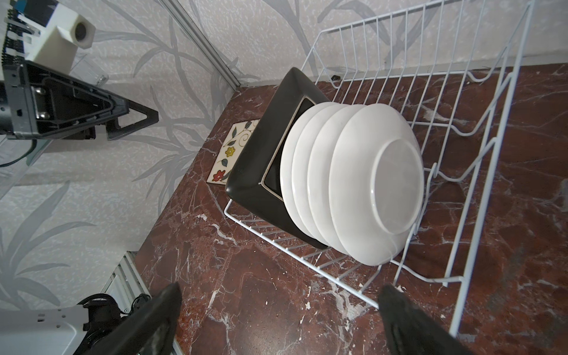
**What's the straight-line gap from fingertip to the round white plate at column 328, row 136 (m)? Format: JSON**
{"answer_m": 0.189}

